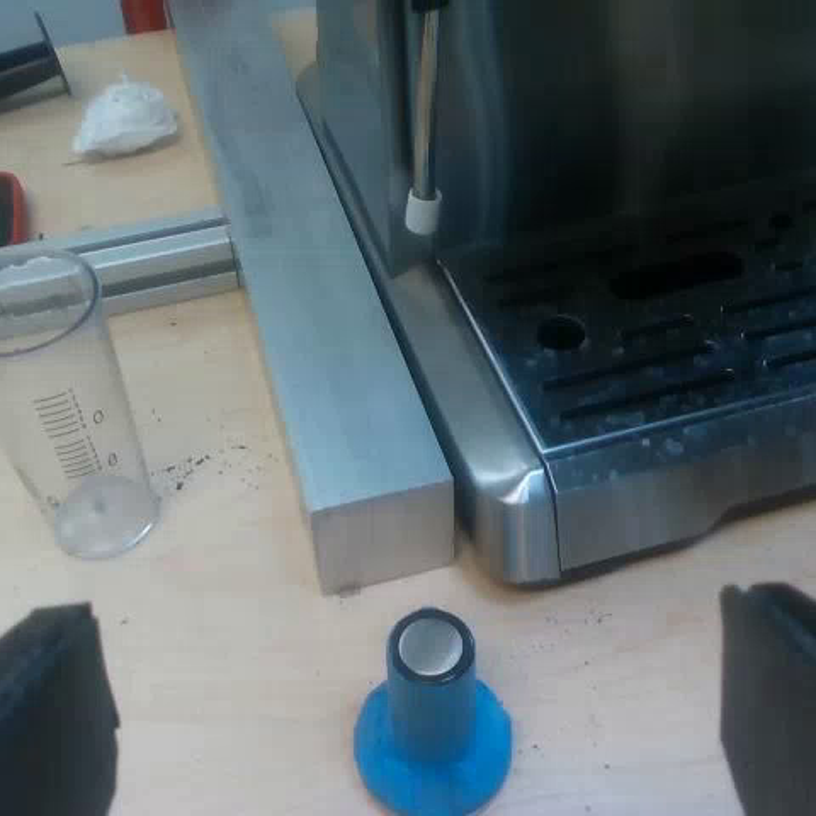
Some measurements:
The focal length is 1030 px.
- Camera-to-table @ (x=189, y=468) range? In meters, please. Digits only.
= 0.428
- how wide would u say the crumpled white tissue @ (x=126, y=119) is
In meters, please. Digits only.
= 0.053
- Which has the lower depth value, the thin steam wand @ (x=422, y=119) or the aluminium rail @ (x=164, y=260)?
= thin steam wand
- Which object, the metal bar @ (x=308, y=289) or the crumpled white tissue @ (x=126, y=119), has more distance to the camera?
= crumpled white tissue
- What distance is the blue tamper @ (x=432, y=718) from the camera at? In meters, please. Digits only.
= 0.300
